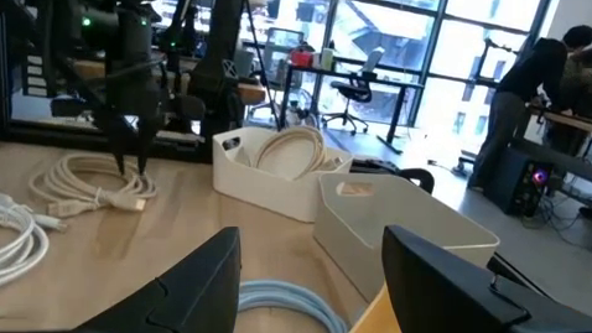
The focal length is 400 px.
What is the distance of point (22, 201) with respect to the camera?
476mm

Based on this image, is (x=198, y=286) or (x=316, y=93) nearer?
(x=198, y=286)

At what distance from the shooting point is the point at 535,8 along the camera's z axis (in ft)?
14.672

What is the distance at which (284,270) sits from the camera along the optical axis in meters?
0.445

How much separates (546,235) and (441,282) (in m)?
3.635

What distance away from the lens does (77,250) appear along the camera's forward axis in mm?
406

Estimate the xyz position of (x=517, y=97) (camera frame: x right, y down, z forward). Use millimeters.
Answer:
(1870, -586, 3468)

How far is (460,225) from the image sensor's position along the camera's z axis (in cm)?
48.5

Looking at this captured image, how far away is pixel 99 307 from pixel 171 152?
40.4 cm

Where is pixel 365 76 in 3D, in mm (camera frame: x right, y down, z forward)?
(737, -956, 4325)

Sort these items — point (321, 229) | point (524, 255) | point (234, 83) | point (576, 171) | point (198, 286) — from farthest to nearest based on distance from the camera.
point (576, 171) > point (524, 255) > point (234, 83) > point (321, 229) > point (198, 286)

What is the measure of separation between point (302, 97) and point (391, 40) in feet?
3.837

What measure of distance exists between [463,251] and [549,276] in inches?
102.53

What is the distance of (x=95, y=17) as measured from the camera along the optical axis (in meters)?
0.426

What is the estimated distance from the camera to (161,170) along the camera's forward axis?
649mm

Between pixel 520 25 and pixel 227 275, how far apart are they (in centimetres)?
529.9

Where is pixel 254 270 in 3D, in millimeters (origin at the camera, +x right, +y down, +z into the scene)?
(-46, 114, 434)

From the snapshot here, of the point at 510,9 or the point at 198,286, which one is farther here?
the point at 510,9

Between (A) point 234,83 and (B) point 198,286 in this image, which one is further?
(A) point 234,83

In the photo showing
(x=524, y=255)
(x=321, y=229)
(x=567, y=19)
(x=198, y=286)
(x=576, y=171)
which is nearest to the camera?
(x=198, y=286)

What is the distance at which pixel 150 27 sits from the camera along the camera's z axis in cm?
48.3

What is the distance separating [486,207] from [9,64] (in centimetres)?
355.3

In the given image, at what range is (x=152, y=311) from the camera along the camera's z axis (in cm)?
6.1
